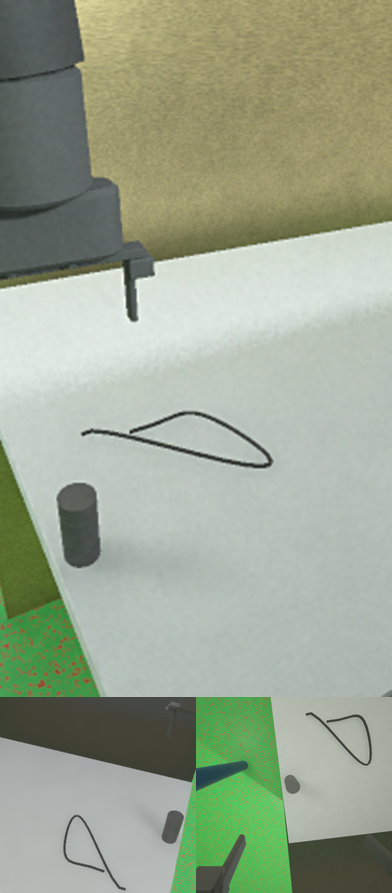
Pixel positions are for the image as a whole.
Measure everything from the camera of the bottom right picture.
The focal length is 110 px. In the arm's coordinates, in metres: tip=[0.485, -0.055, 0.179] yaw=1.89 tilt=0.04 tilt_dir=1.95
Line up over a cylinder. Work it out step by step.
Cylinder: pixel (292, 784)
Going straight down, the gripper lands at: (289, 790)
Offset right in the image ≈ 0.005 m
Offset up in the image ≈ 0.012 m
Image right, in the arm's axes = (cos(yaw), sin(yaw)) = (cos(1.89), sin(1.89)) = (-0.314, 0.949)
Image up, in the arm's axes = (-sin(yaw), cos(yaw)) = (-0.949, -0.314)
Move = offset right × image right + offset up × image up = 0.005 × (-0.314, 0.949) + 0.012 × (-0.949, -0.314) = (-0.013, 0.001) m
New position = tip + move = (0.485, -0.055) + (-0.013, 0.001) = (0.472, -0.054) m
Length of the move = √((-0.013)² + 0.001²) = 0.013 m
Lined up already (within 0.02 m)? 0.013 < 0.02, so yes
